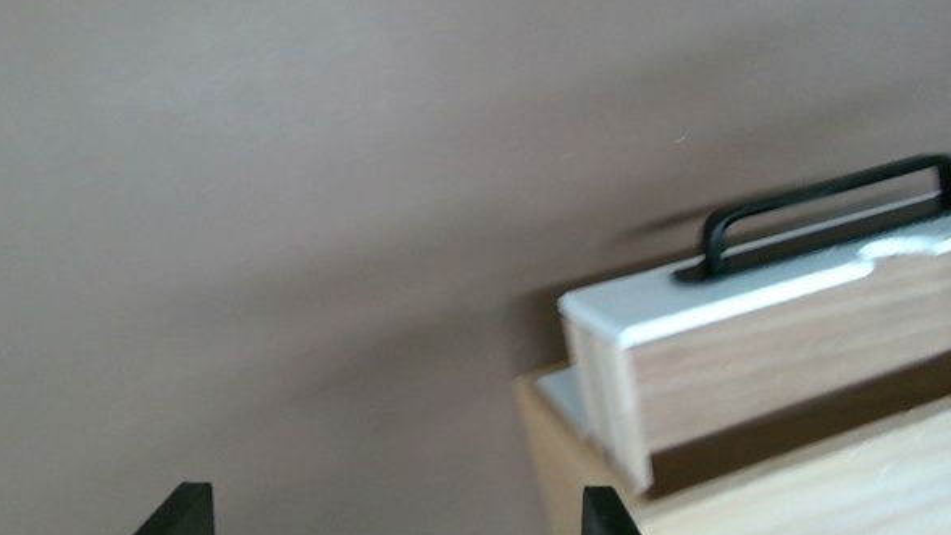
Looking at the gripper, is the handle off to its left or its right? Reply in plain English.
For the handle, it's right.
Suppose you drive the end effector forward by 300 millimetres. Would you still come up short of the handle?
nope
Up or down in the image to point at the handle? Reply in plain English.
Shift up, then it points at the handle.
